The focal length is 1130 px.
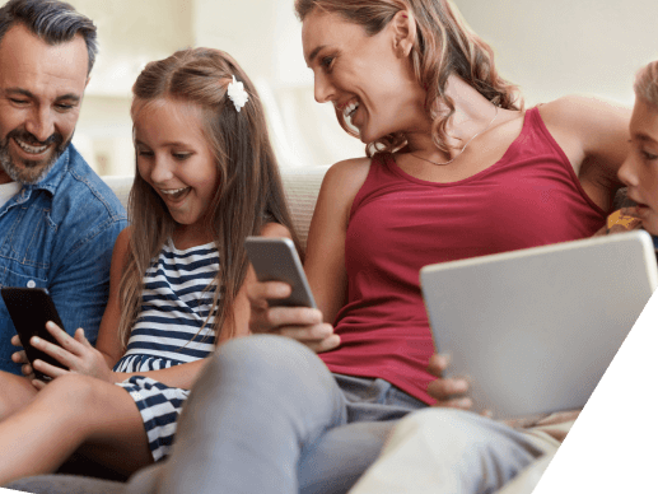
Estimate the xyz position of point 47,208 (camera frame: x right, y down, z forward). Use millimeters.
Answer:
(-441, -61, 1757)

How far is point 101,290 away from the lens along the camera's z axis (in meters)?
1.67

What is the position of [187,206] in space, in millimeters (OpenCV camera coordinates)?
(-196, -56, 1562)

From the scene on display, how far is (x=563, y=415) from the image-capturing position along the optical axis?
139 cm

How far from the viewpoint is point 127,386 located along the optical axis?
156cm

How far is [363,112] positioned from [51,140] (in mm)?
538

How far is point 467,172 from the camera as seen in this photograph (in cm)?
142

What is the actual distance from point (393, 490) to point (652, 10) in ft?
2.11

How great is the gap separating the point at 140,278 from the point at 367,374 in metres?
0.37

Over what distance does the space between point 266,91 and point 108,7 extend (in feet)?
1.04

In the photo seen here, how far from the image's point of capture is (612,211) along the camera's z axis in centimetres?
138

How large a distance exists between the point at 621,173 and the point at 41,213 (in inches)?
35.4

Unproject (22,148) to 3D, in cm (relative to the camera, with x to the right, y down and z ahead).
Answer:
(-48, -16, 176)

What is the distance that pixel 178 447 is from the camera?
138 centimetres

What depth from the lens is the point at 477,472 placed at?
134 cm

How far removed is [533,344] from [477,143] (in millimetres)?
260

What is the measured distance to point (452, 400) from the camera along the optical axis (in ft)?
4.62

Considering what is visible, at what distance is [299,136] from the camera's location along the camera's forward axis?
150 cm
